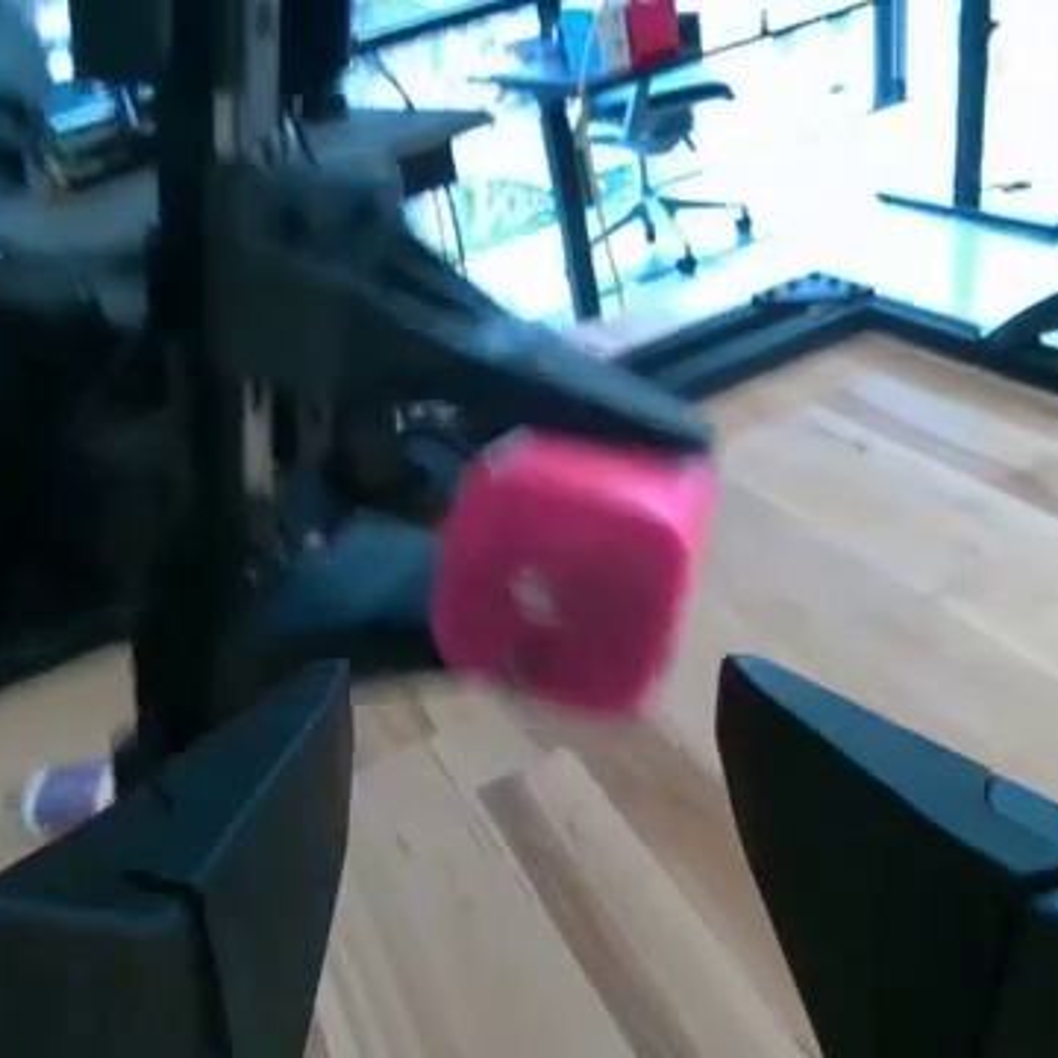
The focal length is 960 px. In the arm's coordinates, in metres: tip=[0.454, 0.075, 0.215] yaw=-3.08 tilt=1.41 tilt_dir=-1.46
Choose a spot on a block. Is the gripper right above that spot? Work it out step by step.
Block: at (568, 565)
Spot straight below the gripper: below the picture
Gap right in the picture ≈ 0.004 m
Gap up in the picture ≈ 0.028 m
Picture right, in the arm's axes = (cos(yaw), sin(yaw)) = (cos(-3.08), sin(-3.08)) = (-0.998, -0.062)
Picture up, in the arm's axes = (-sin(yaw), cos(yaw)) = (0.062, -0.998)
Move = gap right · picture right + gap up · picture up = 0.004 · (-0.998, -0.062) + 0.028 · (0.062, -0.998) = (-0.002, -0.028) m
Goal = tip + move = (0.454, 0.075) + (-0.002, -0.028) = (0.452, 0.047) m
Distance to move = √((-0.002)² + (-0.028)²) = 0.028 m
Lined up (within 0.02 m)? 0.028 ≥ 0.02, so no
